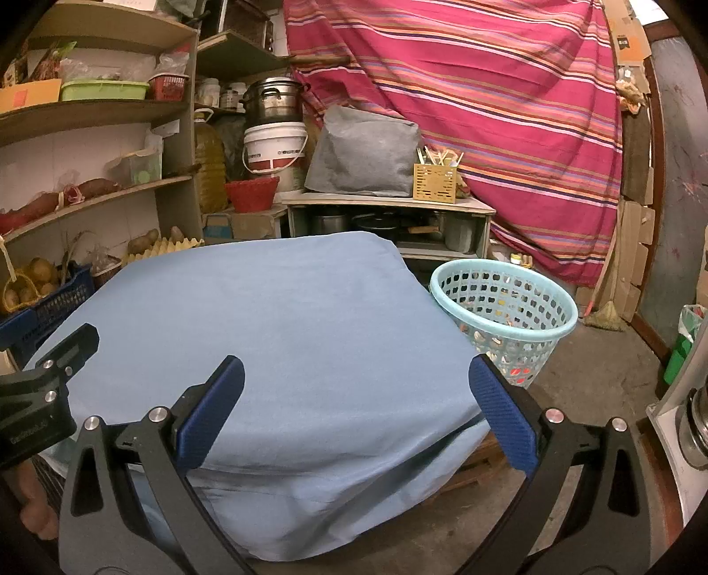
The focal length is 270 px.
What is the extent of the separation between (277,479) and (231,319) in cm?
22.7

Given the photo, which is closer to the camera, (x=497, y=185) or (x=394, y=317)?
(x=394, y=317)

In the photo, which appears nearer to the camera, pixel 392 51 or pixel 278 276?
pixel 278 276

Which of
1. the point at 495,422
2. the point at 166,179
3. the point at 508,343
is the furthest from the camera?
the point at 166,179

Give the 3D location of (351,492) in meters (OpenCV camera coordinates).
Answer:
(-0.001, 0.195, 0.197)

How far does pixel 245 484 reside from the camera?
19.7 centimetres

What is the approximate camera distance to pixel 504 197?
3.629ft

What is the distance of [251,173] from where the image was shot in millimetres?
1115

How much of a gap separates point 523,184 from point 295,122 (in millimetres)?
1092

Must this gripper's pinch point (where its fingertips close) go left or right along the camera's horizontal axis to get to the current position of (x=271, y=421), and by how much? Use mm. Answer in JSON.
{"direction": "left", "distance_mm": 70}

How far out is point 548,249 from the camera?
1154 mm

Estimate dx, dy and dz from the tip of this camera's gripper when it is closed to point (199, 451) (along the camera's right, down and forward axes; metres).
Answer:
(-0.049, 0.016, -0.066)

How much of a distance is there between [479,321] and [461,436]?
0.137 m

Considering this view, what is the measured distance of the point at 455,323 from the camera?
0.340 metres

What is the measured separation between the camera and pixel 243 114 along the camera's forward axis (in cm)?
114.6

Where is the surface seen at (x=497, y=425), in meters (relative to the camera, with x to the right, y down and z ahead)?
(0.050, 0.050, 0.076)

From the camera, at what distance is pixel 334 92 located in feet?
3.660

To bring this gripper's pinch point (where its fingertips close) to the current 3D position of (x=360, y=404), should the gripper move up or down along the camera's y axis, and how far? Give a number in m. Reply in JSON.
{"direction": "down", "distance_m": 0.072}

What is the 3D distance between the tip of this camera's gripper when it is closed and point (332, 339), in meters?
0.186

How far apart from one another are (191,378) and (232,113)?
1.349m

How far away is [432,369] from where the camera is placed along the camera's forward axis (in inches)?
10.20

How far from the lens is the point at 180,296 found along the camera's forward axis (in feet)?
1.359

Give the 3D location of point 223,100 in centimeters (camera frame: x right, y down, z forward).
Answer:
(-66.1, -92.5, 105.4)

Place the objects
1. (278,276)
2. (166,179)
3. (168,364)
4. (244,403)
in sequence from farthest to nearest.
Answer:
(166,179) > (278,276) > (168,364) > (244,403)

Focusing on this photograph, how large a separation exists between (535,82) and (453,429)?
1487 millimetres

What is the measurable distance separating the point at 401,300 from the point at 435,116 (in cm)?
104.5

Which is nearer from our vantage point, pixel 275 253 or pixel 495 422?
pixel 495 422
